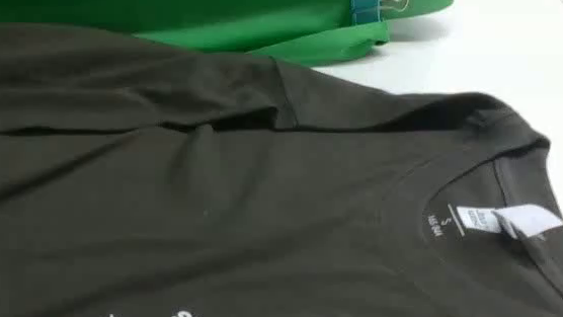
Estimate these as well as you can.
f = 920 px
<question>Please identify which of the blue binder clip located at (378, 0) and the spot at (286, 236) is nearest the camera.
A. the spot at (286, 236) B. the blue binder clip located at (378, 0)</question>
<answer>A.</answer>
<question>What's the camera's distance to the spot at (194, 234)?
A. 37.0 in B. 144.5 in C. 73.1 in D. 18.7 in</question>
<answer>D.</answer>
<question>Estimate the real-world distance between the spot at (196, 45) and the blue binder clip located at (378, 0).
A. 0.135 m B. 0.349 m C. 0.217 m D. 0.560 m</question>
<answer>A.</answer>
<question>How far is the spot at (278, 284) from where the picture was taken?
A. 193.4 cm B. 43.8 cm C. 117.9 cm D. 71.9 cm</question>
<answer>B.</answer>
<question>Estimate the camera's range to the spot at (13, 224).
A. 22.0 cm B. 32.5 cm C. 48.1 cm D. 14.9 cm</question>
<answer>C.</answer>
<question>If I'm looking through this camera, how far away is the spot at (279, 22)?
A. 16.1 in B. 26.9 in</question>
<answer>B.</answer>
